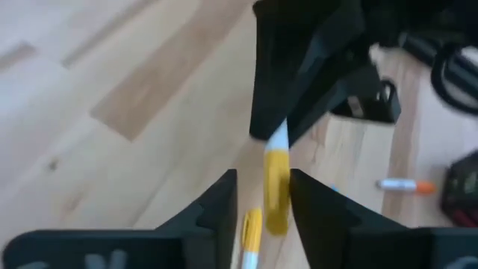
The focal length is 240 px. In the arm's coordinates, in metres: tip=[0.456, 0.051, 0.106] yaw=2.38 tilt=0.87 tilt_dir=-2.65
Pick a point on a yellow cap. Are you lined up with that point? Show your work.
Yellow cap: at (276, 190)
Where the gripper would land if lowered vertically: (263, 177)
Error right in the image: about 0.004 m
Error up in the image: about -0.006 m
Image right, in the arm's axes = (cos(yaw), sin(yaw)) = (cos(2.38), sin(2.38)) = (-0.724, 0.690)
Image up, in the arm's axes = (-sin(yaw), cos(yaw)) = (-0.690, -0.724)
Move = error right * image right + error up * image up = 0.004 * (-0.724, 0.690) + (-0.006) * (-0.690, -0.724) = (0.001, 0.007) m
New position = tip + move = (0.456, 0.051) + (0.001, 0.007) = (0.457, 0.058) m
Length of the move = sqrt(0.001^2 + 0.007^2) = 0.007 m
Lined up (within 0.02 m)? 0.007 < 0.02, so yes
